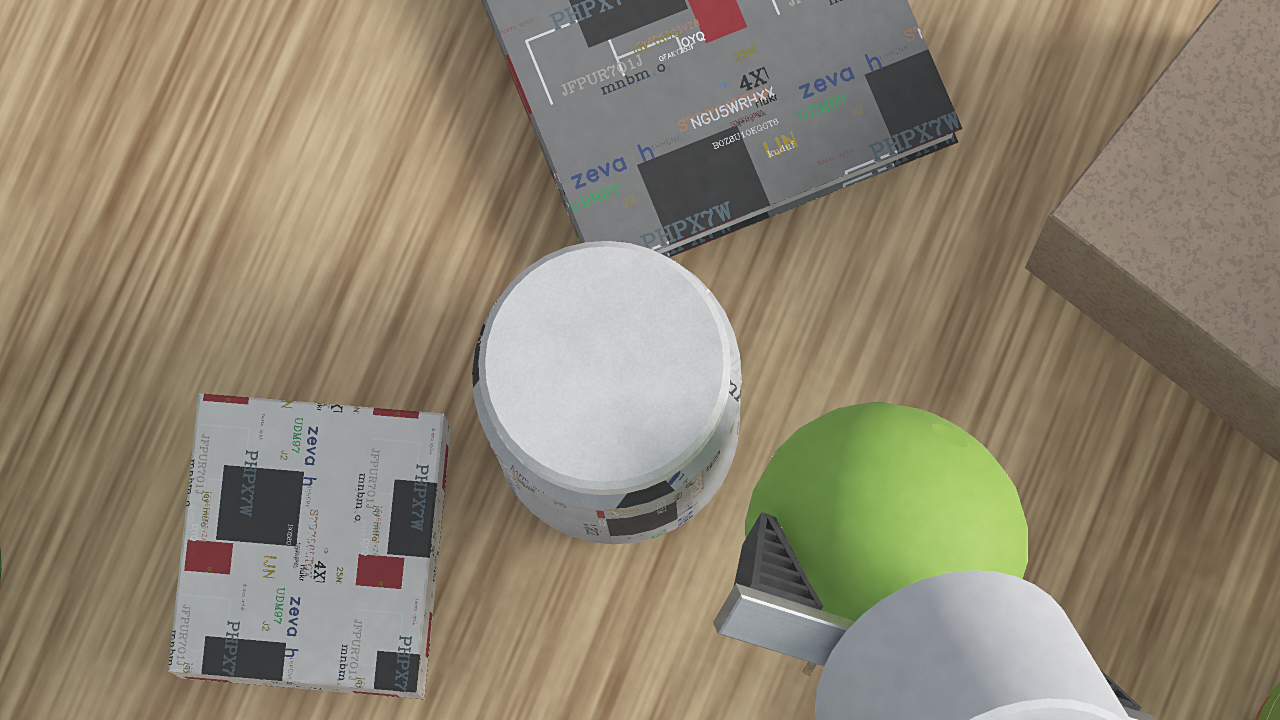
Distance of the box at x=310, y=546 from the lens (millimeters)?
About 1008 millimeters
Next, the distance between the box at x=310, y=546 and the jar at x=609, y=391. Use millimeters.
About 125 millimeters
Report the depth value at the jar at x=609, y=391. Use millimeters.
About 932 millimeters
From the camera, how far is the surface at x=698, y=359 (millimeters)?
About 933 millimeters
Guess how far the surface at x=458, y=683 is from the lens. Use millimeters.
About 1029 millimeters
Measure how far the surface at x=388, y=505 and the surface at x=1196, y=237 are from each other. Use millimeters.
About 248 millimeters
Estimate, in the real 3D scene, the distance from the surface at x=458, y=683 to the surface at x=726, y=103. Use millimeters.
About 193 millimeters
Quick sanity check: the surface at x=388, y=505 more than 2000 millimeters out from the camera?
No
